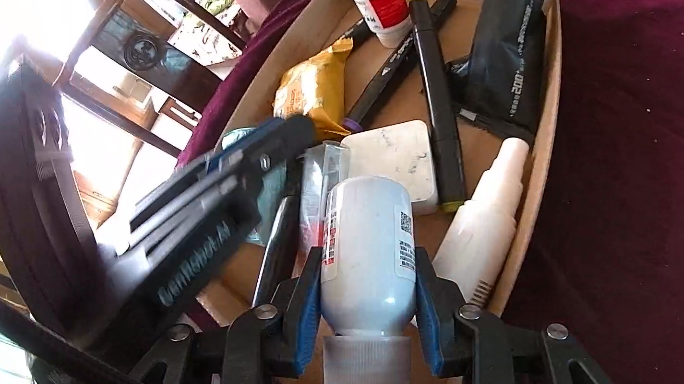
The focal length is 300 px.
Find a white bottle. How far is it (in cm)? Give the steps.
Pixel: (368, 253)
Edges: (320, 287), (414, 289)
Size in pixels = sqrt((414 - 320)^2 + (289 - 287)^2) = 94 px
True size: about 3.1 cm
Depth = focal length * true size / size in pixels = 300 * 3.1 / 94 = 9.9 cm
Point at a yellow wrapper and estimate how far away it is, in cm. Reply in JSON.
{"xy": [309, 89], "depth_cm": 17.7}
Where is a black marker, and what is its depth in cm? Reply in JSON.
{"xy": [446, 143], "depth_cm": 14.0}
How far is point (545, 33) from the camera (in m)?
0.131
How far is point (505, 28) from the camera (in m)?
0.126
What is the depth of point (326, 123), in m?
0.171
